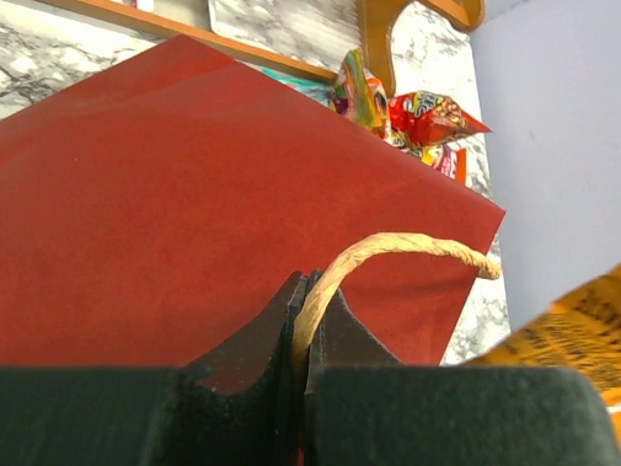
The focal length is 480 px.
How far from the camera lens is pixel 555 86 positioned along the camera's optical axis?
84.1 centimetres

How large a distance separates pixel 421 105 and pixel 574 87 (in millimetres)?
402

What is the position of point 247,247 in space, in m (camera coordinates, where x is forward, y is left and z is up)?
(0.197, 0.025, -0.006)

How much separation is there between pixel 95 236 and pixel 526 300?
827 millimetres

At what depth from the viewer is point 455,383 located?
0.032m

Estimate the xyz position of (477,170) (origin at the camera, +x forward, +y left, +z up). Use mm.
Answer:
(846, -299, 112)

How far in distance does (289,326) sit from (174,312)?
9.0cm

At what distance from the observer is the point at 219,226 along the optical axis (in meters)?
0.202

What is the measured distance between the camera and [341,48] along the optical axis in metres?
0.622

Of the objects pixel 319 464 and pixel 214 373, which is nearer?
pixel 319 464

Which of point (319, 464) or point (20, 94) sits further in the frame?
point (20, 94)

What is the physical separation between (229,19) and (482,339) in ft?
1.944

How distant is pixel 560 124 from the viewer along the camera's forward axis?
831 millimetres

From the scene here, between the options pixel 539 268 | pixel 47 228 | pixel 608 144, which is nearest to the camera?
pixel 47 228

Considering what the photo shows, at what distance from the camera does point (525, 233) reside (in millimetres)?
867

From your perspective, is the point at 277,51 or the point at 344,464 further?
the point at 277,51

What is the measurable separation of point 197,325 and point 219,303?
0.037 ft

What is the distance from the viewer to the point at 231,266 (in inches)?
7.52

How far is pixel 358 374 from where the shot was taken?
3.3cm

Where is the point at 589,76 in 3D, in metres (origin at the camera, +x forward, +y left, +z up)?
(0.799, -0.482, 0.270)

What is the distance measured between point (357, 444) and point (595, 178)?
90.1 centimetres

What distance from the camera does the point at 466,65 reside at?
34.88 inches

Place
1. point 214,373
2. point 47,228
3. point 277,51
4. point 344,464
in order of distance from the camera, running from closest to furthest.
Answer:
point 344,464 < point 214,373 < point 47,228 < point 277,51
